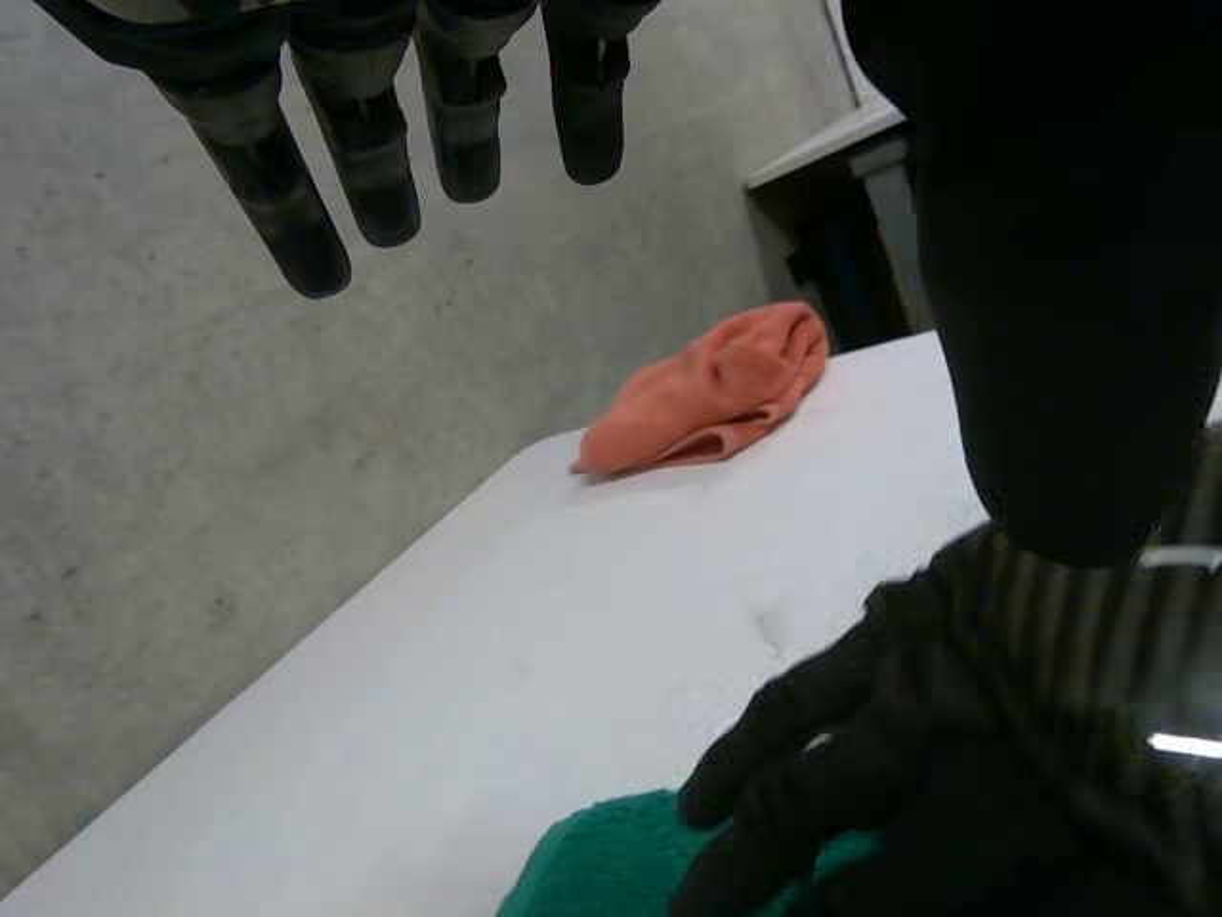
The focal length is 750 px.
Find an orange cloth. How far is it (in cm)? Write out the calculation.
Position in the image: (707, 392)
Edge pixels: (581, 473), (826, 331)
Span in the image = √((826 − 581)² + (473 − 331)²) = 283 px
Physical span ≈ 25.8 cm
Distance from the camera = focal length × physical span ÷ span in the image = 750 × 25.8 ÷ 283 = 68.4 cm
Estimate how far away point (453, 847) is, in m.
0.350
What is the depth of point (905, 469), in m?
0.480
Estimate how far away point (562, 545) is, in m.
0.622
